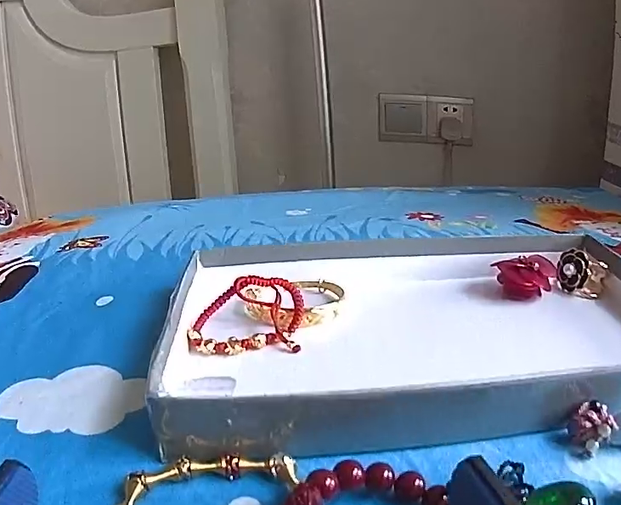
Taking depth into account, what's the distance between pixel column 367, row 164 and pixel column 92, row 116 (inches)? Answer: 20.1
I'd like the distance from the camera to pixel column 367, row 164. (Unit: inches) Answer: 36.9
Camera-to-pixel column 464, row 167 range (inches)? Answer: 36.6
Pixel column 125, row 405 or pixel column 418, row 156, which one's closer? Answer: pixel column 125, row 405
